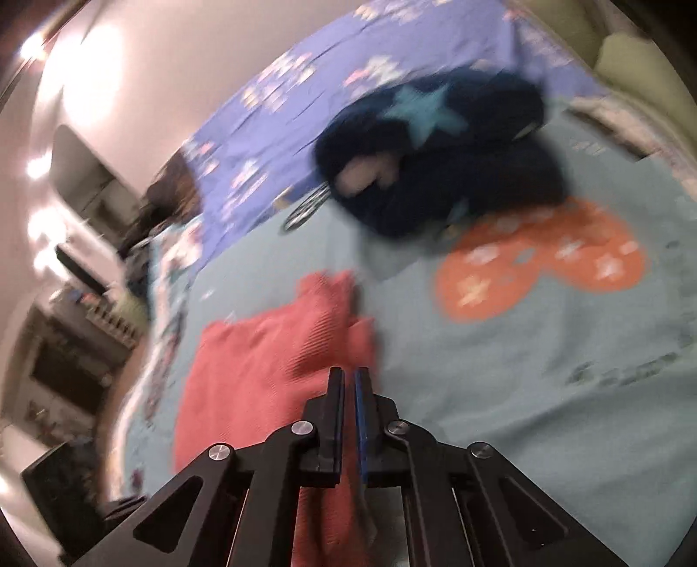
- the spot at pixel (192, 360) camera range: 30 centimetres
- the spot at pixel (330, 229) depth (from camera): 27 centimetres
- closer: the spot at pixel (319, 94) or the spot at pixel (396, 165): the spot at pixel (396, 165)
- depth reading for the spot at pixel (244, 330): 21 centimetres
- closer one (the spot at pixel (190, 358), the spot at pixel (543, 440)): the spot at pixel (543, 440)
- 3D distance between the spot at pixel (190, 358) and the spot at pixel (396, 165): 33 centimetres
